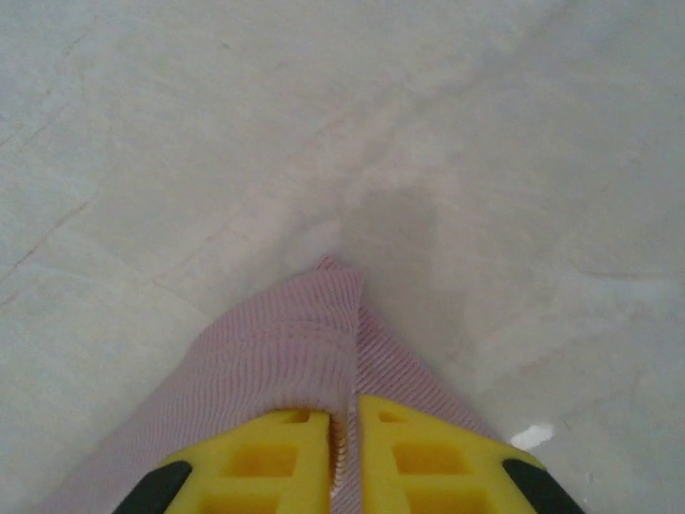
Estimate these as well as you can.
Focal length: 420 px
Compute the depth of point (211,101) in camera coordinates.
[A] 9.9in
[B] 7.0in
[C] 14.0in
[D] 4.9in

D

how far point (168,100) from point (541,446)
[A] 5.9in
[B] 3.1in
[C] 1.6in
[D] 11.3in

A

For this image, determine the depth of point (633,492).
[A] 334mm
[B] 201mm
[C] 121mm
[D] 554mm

C

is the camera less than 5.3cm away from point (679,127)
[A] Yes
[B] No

B

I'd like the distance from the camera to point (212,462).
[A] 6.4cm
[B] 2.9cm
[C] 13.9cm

A

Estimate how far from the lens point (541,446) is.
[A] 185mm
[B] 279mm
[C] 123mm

C

